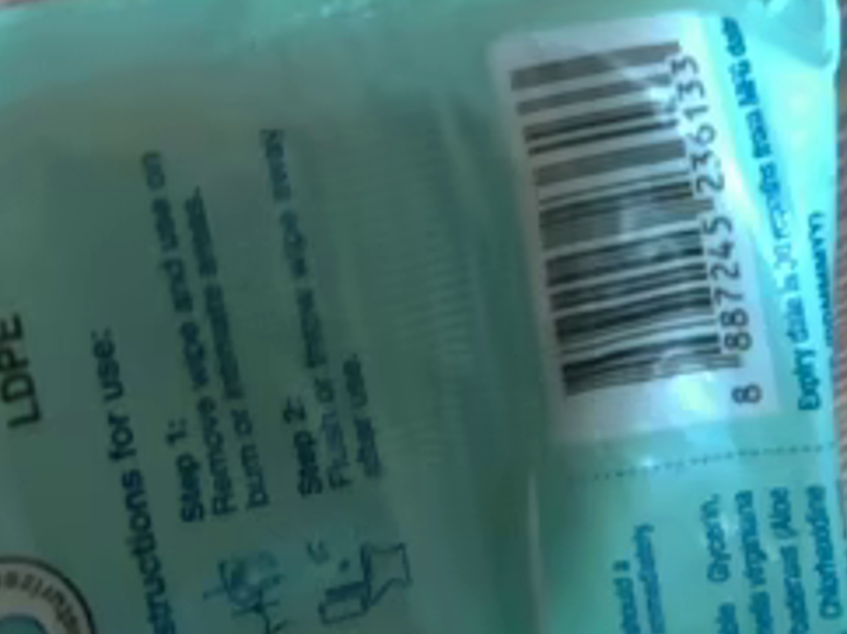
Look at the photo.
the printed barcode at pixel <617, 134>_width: 12 mm
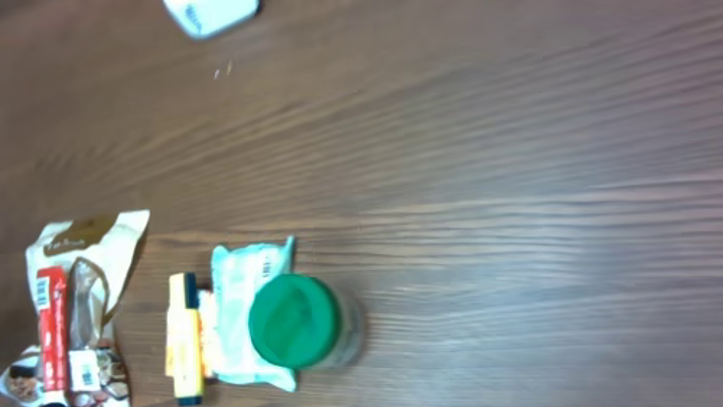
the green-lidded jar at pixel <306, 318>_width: 61 mm
